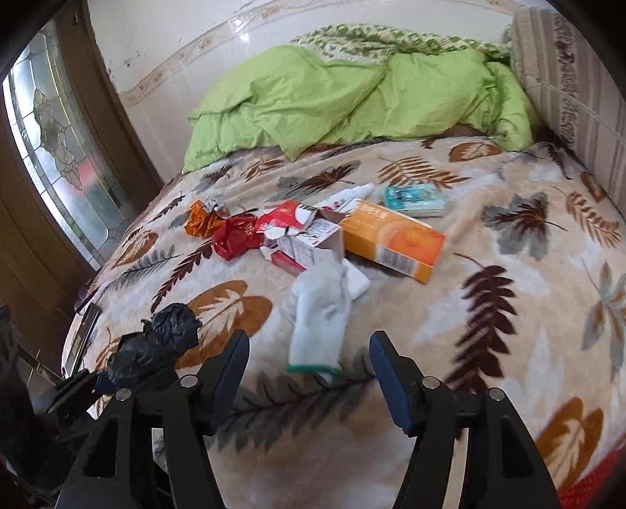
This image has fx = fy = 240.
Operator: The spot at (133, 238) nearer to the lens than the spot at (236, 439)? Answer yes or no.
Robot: No.
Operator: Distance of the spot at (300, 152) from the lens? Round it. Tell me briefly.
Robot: About 53 cm.
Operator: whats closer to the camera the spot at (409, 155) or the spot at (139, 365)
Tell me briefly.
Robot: Going with the spot at (139, 365).
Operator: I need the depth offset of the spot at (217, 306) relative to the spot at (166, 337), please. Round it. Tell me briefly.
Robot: It's 12 cm deeper.
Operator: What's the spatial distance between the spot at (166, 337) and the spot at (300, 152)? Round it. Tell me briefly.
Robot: Estimated: 52 cm.
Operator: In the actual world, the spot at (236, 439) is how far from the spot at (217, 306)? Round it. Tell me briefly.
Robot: 15 cm or so.
